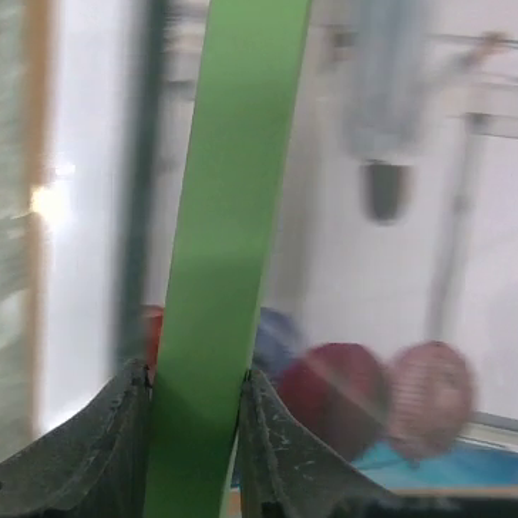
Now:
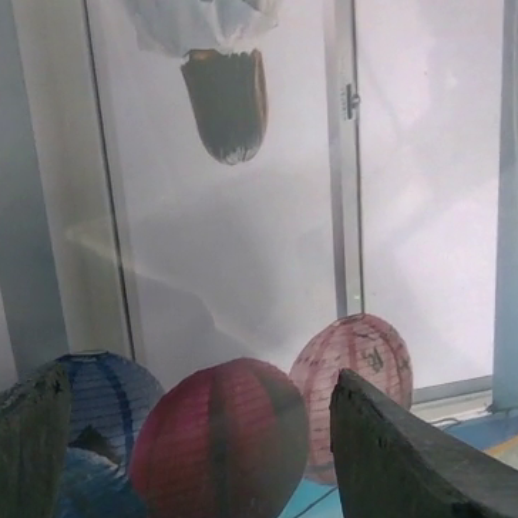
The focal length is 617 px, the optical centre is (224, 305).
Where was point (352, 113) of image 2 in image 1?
[459, 213]
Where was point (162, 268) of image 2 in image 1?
[325, 274]
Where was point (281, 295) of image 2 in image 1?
[392, 313]
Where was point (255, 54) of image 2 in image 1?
[407, 168]
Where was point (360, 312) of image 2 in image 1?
[445, 342]
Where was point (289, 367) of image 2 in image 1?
[387, 361]
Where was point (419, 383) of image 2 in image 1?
[483, 408]
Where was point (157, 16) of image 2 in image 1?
[356, 138]
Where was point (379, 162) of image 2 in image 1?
[477, 248]
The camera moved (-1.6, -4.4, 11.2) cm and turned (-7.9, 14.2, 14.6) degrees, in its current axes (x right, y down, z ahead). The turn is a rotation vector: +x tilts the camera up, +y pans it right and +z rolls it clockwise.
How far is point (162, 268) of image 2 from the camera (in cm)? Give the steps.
In image 1: (325, 274)
Lens distortion: small
Corrected for the turn = (325, 274) rotated by (7.9, -14.2, -14.6) degrees = (151, 183)
Parallax in y = 183 - 268 = -85 px
Pixels from centre = 183 - 305 = -122 px
Depth = (focal length × move down - pixels from centre × move ahead) / parallax = (617 × (-4.4) - (-122) × 11.2) / (-85) = (-2714.8 - (-1366.4)) / (-85) = -1348.4 / (-85) = 15.9 cm
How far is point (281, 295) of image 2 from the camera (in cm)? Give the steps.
In image 1: (392, 313)
Lens distortion: small
Corrected for the turn = (392, 313) rotated by (7.9, -14.2, -14.6) degrees = (223, 207)
Parallax in y = 207 - 295 = -88 px
Pixels from centre = 207 - 305 = -98 px
Depth = (focal length × move down - pixels from centre × move ahead) / parallax = (617 × (-4.4) - (-98) × 11.2) / (-88) = (-2714.8 - (-1097.6)) / (-88) = -1617.2 / (-88) = 18.4 cm
